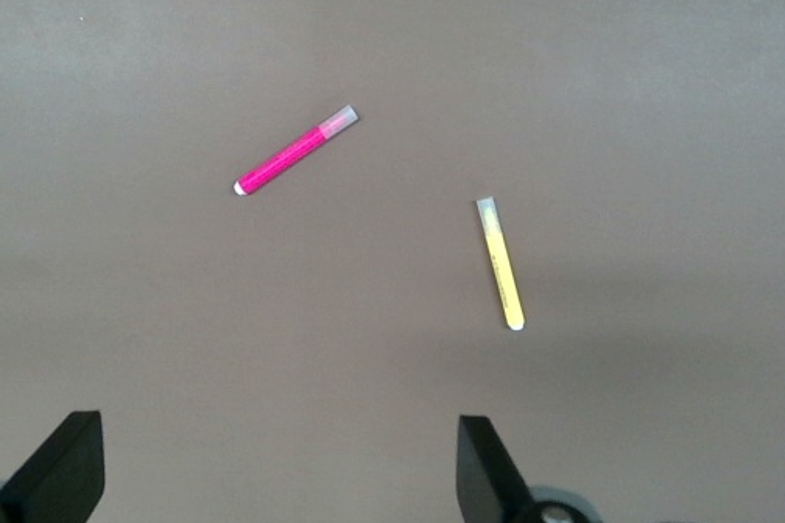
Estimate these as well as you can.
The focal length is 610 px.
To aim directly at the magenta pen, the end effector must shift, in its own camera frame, up.
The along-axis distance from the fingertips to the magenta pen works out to 41.8 cm.
